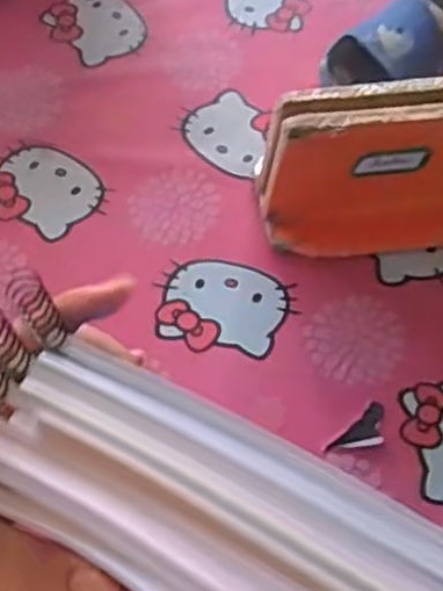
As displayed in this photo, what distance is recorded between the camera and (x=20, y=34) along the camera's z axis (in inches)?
25.70

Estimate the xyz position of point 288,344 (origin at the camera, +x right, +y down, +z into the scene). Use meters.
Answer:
(0.044, 0.032, 0.554)

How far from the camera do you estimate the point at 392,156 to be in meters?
0.54

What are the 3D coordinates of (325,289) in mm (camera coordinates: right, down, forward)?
(71, -5, 575)

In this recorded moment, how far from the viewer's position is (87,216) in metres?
0.58

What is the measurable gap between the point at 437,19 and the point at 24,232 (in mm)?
346

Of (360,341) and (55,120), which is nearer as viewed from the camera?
(360,341)

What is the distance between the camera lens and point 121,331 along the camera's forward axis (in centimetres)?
54.0

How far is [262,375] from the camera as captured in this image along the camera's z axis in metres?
0.54

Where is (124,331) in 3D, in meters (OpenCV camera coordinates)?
(-0.065, 0.023, 0.541)

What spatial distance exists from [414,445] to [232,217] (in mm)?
199

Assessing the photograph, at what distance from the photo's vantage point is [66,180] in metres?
0.60

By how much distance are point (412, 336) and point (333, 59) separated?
0.23 metres

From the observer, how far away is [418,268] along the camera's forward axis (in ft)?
1.93

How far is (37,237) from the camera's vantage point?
573 millimetres

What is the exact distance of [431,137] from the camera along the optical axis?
1.753ft

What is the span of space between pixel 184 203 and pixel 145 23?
0.595 ft

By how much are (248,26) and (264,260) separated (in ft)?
0.74

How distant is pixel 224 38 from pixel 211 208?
0.550ft
